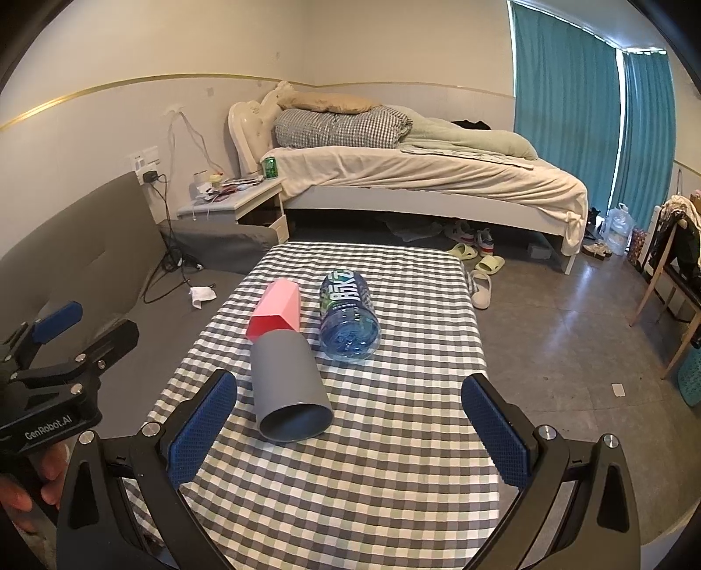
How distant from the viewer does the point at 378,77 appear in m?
2.12

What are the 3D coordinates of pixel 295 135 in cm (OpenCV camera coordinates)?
(-34.6, -100.5, 147.7)

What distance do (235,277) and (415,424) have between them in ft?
2.58

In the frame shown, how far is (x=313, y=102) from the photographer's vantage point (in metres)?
1.50

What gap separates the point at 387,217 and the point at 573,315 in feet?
4.62

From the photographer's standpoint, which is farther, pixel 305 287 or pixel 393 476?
pixel 305 287

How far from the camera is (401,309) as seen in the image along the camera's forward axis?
395 millimetres

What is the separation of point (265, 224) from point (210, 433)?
1458 millimetres

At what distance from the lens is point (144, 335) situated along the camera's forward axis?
63.6 cm

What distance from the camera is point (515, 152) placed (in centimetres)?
147.1

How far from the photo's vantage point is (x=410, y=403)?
0.27 meters

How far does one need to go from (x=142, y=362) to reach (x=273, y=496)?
1.997 ft

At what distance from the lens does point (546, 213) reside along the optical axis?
1164mm

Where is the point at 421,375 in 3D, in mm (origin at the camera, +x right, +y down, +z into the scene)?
(83, 95, 299)

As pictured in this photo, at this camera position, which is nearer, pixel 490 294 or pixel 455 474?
pixel 455 474

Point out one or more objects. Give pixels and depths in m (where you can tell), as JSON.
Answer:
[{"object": "checked tablecloth", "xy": [373, 482], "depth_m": 0.202}, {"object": "pink faceted plastic cup", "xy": [277, 309], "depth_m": 0.314}, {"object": "smooth grey cylindrical cup", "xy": [288, 386], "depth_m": 0.217}, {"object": "blue-labelled clear water bottle", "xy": [348, 314]}]

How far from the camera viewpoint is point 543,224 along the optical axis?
1.21m

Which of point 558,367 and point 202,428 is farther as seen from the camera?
point 558,367
